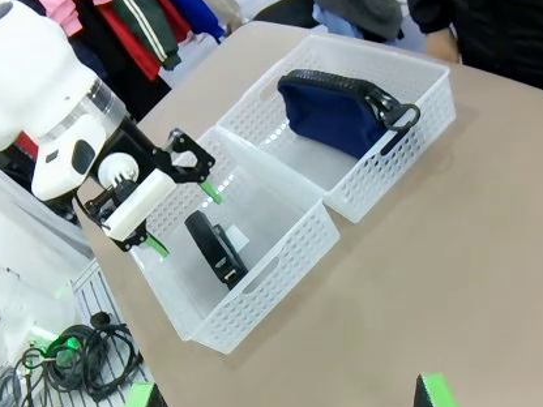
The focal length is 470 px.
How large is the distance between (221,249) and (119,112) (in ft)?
0.720

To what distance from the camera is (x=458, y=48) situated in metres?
0.746

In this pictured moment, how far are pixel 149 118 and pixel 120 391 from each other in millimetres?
607

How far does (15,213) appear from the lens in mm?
1943

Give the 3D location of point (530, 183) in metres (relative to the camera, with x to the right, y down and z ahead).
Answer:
(0.273, -0.027, 0.450)

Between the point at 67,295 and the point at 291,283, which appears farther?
the point at 67,295

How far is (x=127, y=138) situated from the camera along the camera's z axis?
17.70 inches

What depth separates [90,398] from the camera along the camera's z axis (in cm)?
81.6

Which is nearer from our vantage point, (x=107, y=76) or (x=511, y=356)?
(x=511, y=356)

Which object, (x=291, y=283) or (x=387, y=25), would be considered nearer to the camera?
(x=291, y=283)

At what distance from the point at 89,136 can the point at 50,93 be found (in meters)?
0.057

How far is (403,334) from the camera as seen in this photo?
1.414 feet

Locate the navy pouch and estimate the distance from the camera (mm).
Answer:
[334, 114], 596 mm

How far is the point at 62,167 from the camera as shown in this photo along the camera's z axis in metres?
0.412

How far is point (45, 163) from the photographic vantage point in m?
0.428

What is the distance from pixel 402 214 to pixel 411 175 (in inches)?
2.27

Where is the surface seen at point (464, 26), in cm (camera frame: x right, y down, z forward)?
(29.9, -28.6, 67.2)

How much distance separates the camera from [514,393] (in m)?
0.339
